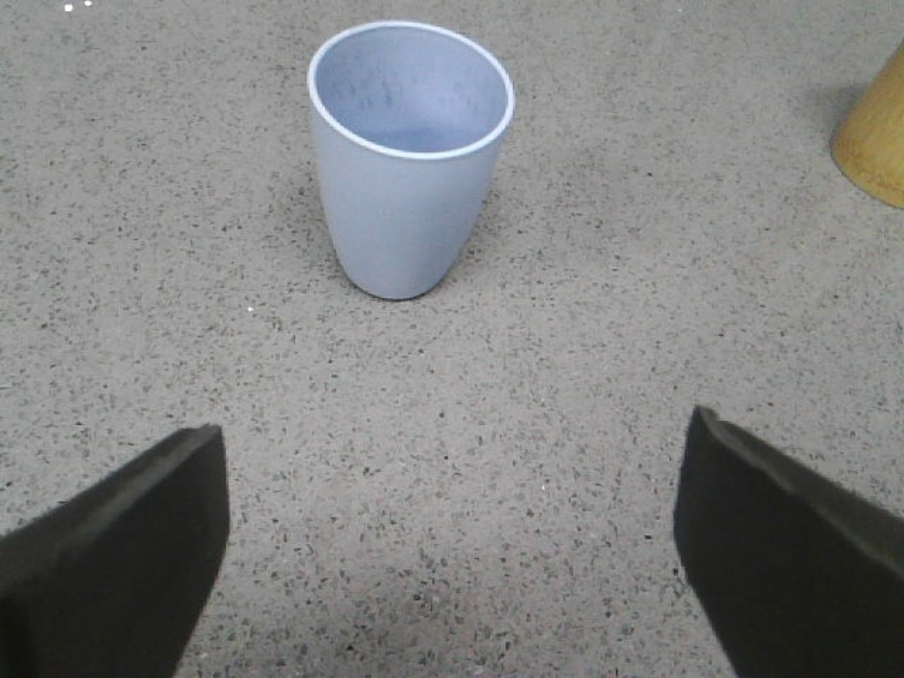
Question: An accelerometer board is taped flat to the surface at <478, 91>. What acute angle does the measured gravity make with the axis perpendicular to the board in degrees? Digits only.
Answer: 85

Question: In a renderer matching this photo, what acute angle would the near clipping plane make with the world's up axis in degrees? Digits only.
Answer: 57

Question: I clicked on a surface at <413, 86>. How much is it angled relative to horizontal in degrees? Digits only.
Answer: 88

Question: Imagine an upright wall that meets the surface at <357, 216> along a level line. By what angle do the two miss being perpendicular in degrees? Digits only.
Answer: 83

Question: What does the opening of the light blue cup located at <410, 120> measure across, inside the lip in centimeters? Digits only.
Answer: 7

